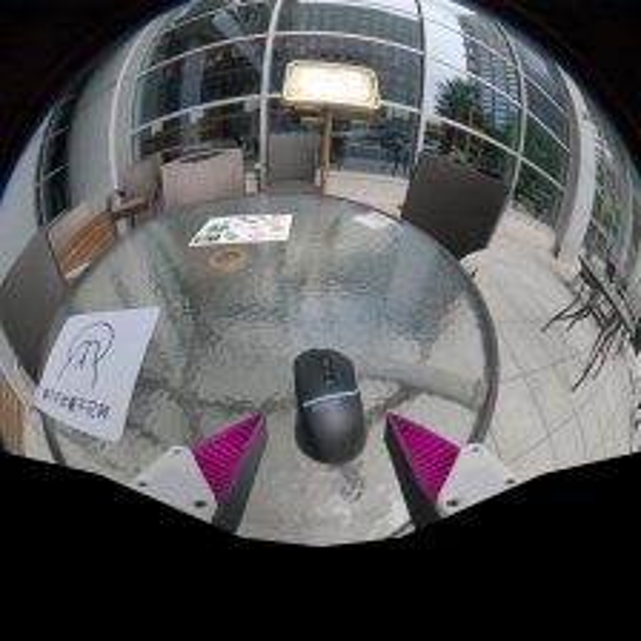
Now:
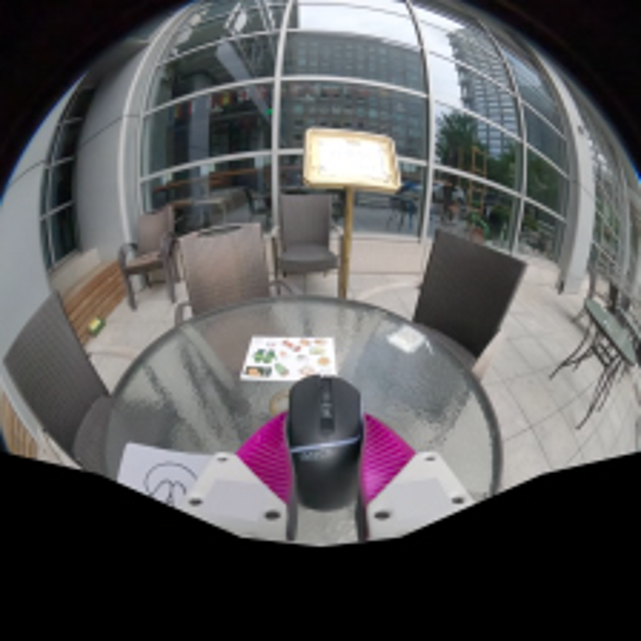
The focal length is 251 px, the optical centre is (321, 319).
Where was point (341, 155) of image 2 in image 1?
[321, 81]
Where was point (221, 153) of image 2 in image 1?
[211, 100]
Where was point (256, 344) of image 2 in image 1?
[212, 223]
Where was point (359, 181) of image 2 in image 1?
[337, 102]
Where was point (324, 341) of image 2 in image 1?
[282, 217]
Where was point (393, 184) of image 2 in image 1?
[373, 104]
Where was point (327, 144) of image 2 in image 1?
[308, 73]
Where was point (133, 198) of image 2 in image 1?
[122, 150]
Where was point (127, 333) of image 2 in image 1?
hidden
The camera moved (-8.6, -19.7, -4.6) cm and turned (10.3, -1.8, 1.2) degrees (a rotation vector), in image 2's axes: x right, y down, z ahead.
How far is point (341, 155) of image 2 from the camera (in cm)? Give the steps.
Match in image 1: (321, 81)
Lens distortion: too large to triangulate
Estimated depth ≈ 94.4 cm
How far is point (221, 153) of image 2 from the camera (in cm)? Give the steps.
Match in image 1: (211, 100)
Lens distortion: too large to triangulate
Estimated depth ≈ 228.6 cm
